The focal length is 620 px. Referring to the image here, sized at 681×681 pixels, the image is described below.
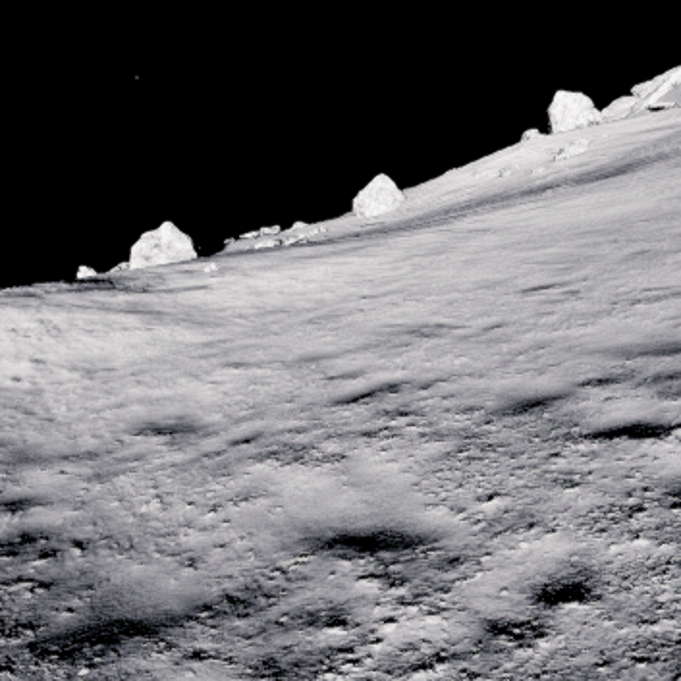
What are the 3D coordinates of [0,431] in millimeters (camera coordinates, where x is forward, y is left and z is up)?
(8682, 4643, -1174)

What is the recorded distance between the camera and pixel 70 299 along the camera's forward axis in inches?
646

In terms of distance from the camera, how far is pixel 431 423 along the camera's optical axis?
6.36 m

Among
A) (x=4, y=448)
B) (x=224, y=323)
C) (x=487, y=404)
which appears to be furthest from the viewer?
(x=224, y=323)

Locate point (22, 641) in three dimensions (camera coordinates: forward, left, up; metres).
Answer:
(4.21, 2.01, -1.86)

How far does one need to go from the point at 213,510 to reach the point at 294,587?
5.18 feet

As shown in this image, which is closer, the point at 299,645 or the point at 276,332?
the point at 299,645

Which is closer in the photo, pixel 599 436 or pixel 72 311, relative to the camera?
pixel 599 436

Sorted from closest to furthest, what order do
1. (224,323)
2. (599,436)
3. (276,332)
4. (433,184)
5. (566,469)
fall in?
1. (566,469)
2. (599,436)
3. (276,332)
4. (224,323)
5. (433,184)

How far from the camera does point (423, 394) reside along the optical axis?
7.23m

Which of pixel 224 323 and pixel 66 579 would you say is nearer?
pixel 66 579

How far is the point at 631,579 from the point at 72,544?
14.1 feet

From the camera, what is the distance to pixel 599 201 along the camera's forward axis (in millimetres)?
18708

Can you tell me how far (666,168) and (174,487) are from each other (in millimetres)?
21767

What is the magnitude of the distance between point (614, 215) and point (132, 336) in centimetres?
1229

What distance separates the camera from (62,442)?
26.9 feet

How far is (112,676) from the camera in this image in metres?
3.77

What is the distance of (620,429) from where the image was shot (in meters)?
5.30

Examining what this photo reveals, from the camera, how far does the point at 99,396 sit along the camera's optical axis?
384 inches

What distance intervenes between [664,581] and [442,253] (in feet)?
42.9

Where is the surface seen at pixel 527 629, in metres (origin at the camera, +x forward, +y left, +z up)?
(3.49, -0.98, -1.48)

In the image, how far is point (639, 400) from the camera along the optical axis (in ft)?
18.9

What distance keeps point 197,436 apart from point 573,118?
139 feet
